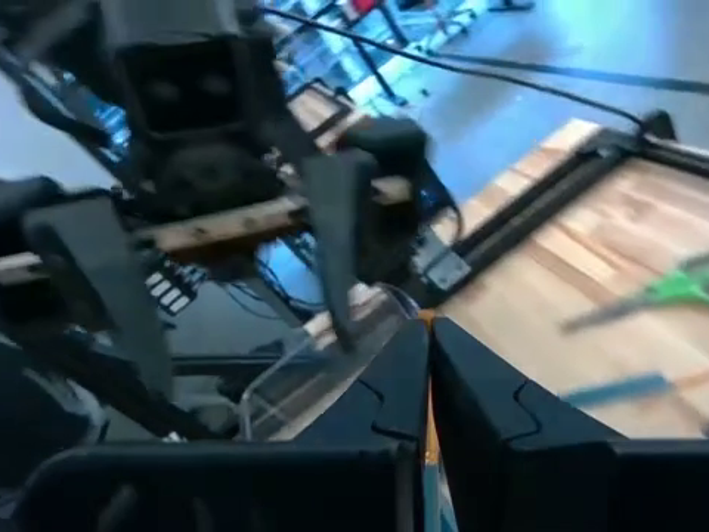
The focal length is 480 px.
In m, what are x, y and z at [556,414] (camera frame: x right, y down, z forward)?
(0.027, 0.020, 0.062)

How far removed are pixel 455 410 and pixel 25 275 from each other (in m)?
0.178

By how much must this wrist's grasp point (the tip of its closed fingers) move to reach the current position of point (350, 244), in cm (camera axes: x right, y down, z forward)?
(-2.0, -2.6, 7.1)

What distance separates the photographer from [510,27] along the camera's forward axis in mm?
3973

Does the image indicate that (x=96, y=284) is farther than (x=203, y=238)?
No

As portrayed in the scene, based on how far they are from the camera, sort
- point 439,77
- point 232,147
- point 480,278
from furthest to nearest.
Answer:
point 439,77 > point 480,278 > point 232,147

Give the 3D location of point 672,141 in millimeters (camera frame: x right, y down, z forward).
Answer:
(434, -170, 619)

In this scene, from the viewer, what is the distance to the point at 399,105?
411.6 cm

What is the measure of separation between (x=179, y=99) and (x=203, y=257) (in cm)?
6.5

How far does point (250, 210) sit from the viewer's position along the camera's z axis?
0.684 ft

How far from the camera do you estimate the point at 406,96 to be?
416.1 cm

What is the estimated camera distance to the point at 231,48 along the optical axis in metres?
0.176

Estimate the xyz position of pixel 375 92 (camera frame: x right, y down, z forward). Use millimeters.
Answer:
(212, -1675, 4628)

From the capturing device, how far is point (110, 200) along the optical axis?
0.617 feet

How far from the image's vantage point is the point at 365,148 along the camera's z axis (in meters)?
0.200

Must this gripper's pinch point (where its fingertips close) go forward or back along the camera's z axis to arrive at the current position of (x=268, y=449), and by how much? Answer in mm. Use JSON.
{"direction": "back", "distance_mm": 73}

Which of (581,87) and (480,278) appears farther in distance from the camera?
(581,87)

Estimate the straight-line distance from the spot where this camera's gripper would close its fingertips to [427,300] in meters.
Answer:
0.574

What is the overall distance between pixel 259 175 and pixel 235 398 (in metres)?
0.626

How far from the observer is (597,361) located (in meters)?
0.468

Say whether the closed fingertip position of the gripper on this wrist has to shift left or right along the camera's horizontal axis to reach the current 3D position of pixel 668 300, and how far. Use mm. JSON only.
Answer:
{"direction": "right", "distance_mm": 298}

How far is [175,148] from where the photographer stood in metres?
0.197

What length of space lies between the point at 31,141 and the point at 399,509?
4877 mm

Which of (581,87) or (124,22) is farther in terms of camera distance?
(581,87)

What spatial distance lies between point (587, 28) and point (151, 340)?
3.718 metres

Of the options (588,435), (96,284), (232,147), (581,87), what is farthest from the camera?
(581,87)

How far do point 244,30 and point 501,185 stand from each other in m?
0.679
